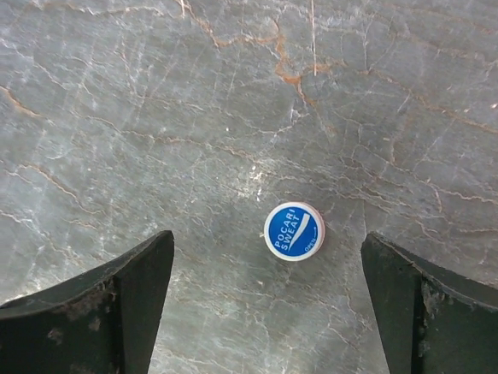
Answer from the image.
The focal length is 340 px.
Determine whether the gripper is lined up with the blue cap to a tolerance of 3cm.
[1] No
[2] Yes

2

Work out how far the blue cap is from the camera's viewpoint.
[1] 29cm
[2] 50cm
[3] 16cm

3

